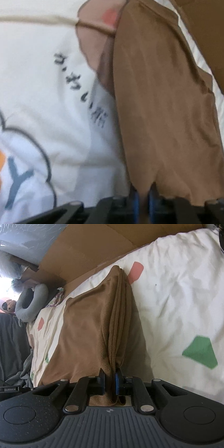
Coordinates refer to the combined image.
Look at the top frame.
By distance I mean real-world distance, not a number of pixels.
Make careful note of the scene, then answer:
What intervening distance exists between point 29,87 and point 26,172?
0.084 meters

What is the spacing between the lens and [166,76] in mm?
267

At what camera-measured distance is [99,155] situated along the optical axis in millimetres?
226

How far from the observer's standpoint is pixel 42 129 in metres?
0.190

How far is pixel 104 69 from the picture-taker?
0.254 m

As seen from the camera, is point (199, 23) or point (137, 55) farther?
point (199, 23)

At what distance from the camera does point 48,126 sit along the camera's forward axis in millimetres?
195

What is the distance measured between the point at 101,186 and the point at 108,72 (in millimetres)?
145

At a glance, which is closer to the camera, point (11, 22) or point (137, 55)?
point (11, 22)

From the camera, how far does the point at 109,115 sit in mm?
244

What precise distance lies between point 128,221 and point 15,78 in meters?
0.167

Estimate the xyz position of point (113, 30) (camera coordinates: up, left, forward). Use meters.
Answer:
(0.120, 0.000, 0.269)

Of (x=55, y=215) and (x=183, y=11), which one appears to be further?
(x=183, y=11)

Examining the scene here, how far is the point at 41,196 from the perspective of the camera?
0.175 m

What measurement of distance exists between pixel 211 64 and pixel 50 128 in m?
0.492

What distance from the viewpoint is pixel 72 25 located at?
227 mm

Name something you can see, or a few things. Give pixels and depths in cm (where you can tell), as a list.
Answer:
- cream printed bedcover [11, 61]: 17.8 cm
- brown garment [165, 104]

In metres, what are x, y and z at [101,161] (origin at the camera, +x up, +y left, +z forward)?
(-0.058, 0.014, 0.226)
